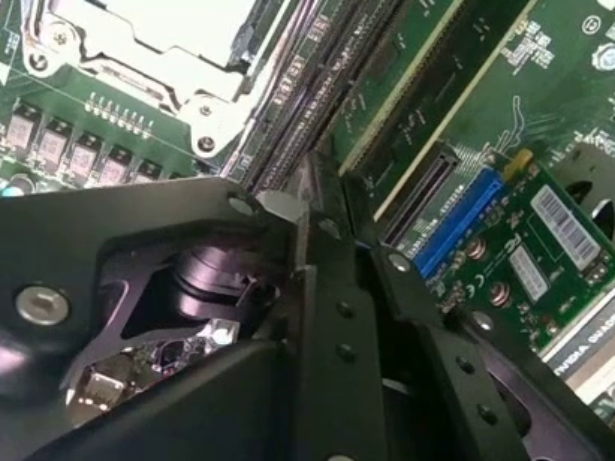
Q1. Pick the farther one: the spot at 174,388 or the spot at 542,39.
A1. spot at 542,39

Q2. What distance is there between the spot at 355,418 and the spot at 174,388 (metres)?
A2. 0.023

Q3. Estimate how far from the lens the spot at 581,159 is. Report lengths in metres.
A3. 0.164

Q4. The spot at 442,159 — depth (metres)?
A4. 0.187

